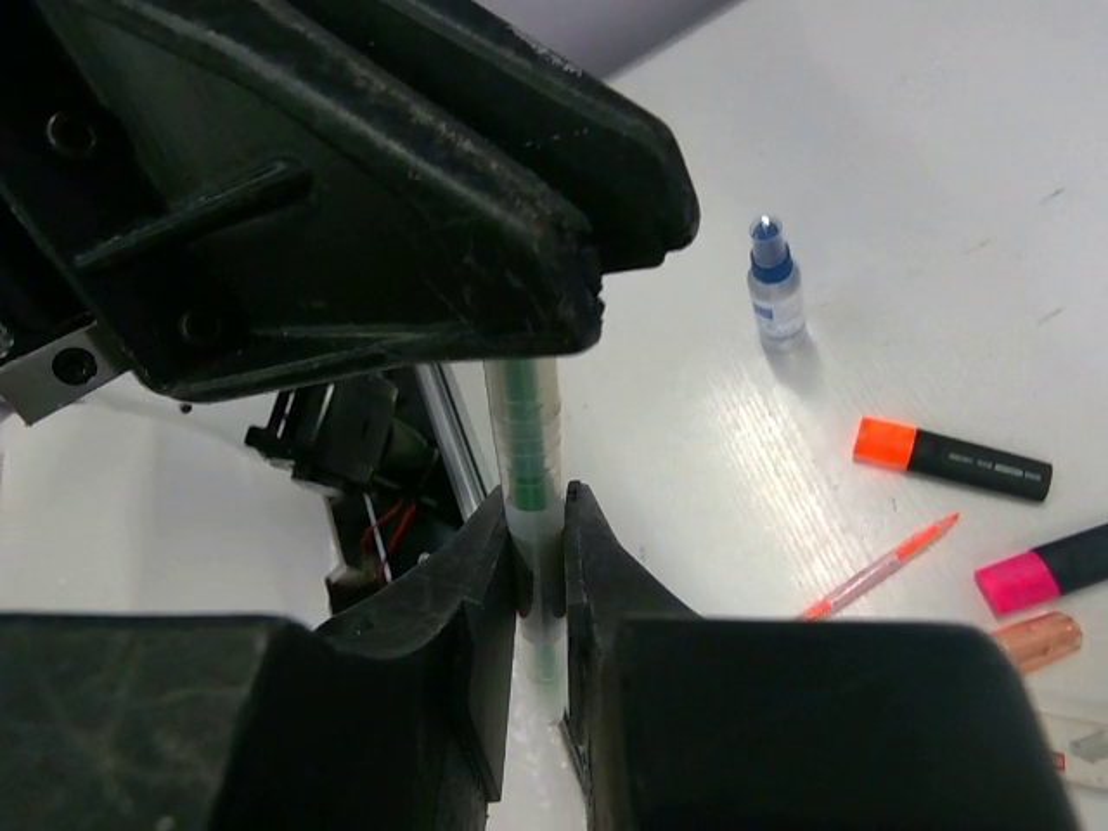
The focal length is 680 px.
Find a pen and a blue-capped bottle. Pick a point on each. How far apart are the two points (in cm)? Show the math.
Pen: at (890, 563), depth ≈ 39.8 cm
Blue-capped bottle: at (774, 272), depth ≈ 38.1 cm
Offset across the image ≈ 18.3 cm
Depth offset = 39.8 − 38.1 = 1.7 cm
Total distance = √(offset across the image² + depth offset²) = √(18.3² + 1.7²) = 18.4 cm
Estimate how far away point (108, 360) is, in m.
0.110
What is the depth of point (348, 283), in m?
0.085
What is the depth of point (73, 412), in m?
0.708
